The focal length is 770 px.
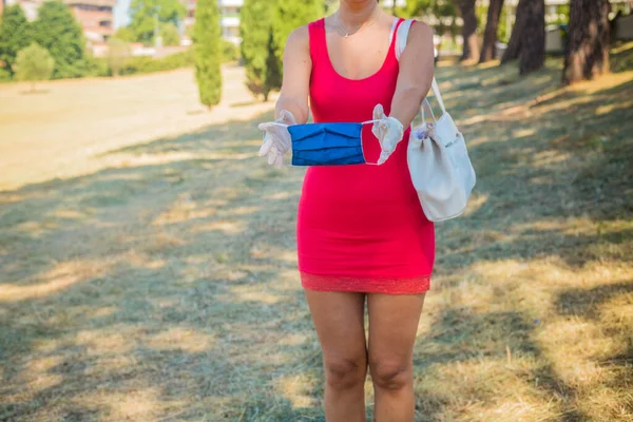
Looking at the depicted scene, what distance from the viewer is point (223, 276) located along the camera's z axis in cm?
686

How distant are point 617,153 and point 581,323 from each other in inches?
171

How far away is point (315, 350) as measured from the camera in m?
5.03

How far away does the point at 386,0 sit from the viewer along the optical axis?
78.4 meters

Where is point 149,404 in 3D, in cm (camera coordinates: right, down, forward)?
(-95, 110, 437)

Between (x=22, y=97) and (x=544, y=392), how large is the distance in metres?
51.2

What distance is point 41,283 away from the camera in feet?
23.1

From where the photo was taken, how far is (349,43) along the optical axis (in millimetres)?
2736

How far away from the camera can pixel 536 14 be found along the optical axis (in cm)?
1950

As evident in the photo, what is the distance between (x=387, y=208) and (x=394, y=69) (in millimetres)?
492

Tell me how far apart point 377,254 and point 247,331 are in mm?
2988

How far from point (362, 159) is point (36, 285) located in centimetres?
535

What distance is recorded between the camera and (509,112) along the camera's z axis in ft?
45.2

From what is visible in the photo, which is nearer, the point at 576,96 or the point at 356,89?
the point at 356,89

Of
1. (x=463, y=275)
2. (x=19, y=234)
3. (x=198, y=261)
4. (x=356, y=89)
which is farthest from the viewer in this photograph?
(x=19, y=234)

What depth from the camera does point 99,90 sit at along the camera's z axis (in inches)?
2140

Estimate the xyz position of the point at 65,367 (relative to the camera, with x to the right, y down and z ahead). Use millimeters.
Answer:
(-1620, 1013, 4957)

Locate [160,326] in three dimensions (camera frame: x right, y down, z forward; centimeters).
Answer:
(-115, 86, 568)

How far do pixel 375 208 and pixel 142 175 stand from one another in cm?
1093

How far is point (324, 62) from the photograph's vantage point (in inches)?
107

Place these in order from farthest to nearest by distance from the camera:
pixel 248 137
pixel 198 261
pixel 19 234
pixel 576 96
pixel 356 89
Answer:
pixel 248 137 → pixel 576 96 → pixel 19 234 → pixel 198 261 → pixel 356 89

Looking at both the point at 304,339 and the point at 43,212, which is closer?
the point at 304,339

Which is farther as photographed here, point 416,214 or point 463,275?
point 463,275
